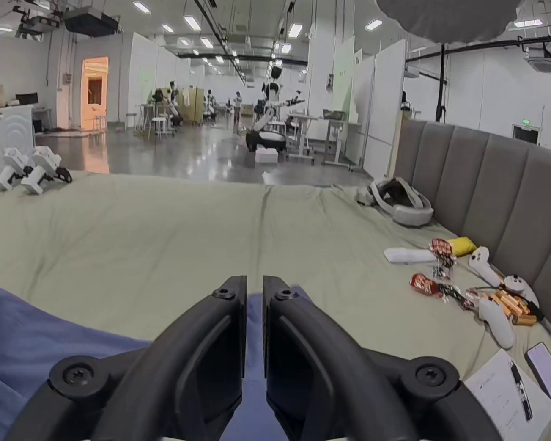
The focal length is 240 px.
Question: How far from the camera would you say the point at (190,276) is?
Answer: I'd say 43.9 cm.

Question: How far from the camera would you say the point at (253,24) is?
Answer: I'd say 584.0 cm.

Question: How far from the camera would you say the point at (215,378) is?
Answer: I'd say 7.4 cm.

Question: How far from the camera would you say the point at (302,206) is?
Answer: I'd say 82.4 cm.

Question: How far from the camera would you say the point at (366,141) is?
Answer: I'd say 328.5 cm.

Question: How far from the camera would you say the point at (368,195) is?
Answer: I'd say 95.4 cm.

